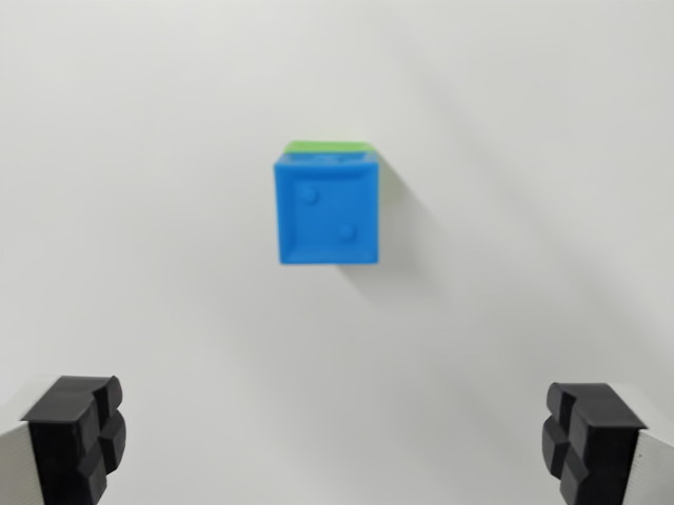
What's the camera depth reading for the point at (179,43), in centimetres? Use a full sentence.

In camera coordinates, the point at (179,43) has a depth of 34.9cm.

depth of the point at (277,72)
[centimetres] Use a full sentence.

The photo places the point at (277,72) at a depth of 35.5cm.

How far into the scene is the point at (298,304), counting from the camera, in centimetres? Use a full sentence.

The point at (298,304) has a depth from the camera of 40.2cm.

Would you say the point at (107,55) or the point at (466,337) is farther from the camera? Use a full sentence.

Comparing the point at (107,55) with the point at (466,337), the object at greater depth is the point at (466,337).

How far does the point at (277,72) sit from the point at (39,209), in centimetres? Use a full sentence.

The vector from the point at (39,209) to the point at (277,72) has a length of 19.4cm.

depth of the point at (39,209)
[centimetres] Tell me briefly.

The point at (39,209) sits 37.9cm from the camera.

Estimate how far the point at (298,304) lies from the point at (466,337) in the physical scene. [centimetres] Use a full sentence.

From the point at (466,337) to the point at (298,304) it is 13.1cm.

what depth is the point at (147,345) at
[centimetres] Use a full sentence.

From where the picture was taken, the point at (147,345) is about 41.0cm away.

